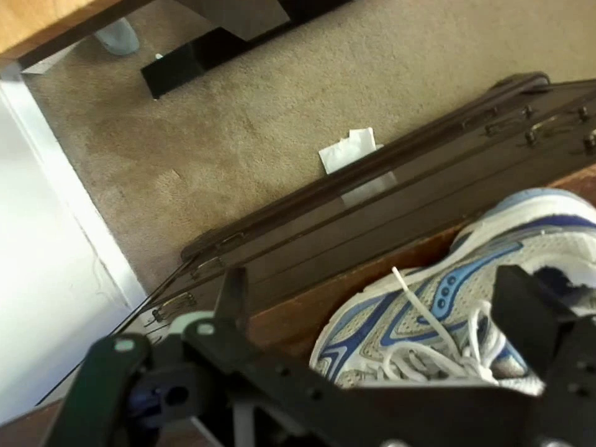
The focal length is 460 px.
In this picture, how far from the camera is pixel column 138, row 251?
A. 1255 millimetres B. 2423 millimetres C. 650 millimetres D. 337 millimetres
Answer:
A. 1255 millimetres
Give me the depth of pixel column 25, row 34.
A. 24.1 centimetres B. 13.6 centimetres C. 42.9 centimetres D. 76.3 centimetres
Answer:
C. 42.9 centimetres
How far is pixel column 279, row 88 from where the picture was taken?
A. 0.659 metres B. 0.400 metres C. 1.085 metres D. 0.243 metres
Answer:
C. 1.085 metres
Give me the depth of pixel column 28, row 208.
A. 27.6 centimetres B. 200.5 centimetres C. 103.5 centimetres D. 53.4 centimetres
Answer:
C. 103.5 centimetres
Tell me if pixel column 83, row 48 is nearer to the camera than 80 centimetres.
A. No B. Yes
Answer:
A. No
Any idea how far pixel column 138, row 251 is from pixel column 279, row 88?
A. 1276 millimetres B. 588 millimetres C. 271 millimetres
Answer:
B. 588 millimetres
